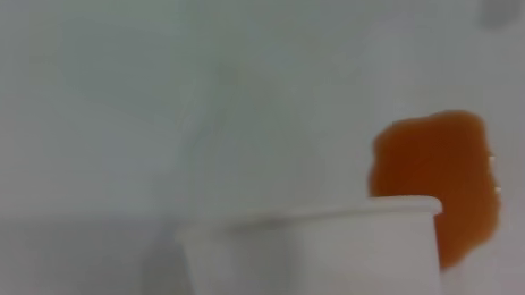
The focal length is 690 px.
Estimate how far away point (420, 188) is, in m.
0.240
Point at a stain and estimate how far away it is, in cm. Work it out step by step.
Pixel: (441, 175)
Edges: (420, 118), (451, 267)
Size in the image = sqrt((451 - 420)^2 + (267 - 118)^2) = 152 px
Real size: about 5.2 cm
Distance = focal length * real size / size in the image = 690 * 5.2 / 152 = 23.6 cm
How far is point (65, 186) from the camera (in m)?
0.239
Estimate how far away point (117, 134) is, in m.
0.247
